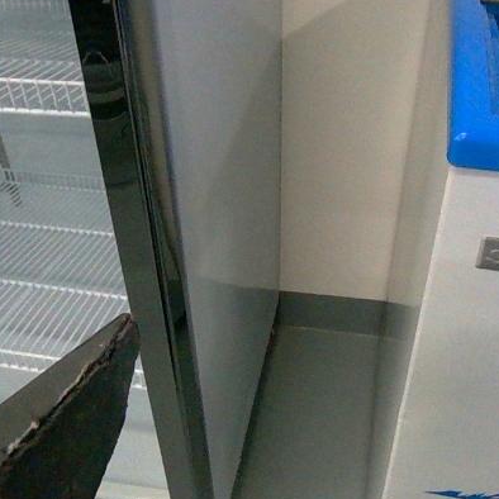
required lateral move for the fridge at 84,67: left
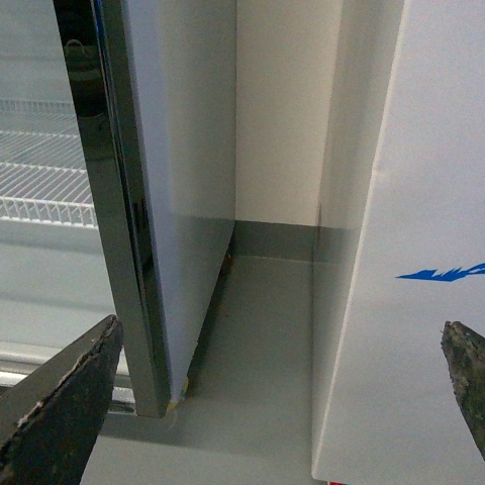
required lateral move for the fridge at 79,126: left
